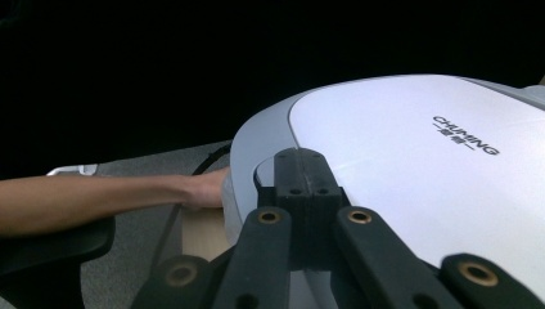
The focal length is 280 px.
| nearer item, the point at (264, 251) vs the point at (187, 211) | point at (264, 251) |
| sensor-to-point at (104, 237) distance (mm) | 384 |
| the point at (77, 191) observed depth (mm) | 363 |
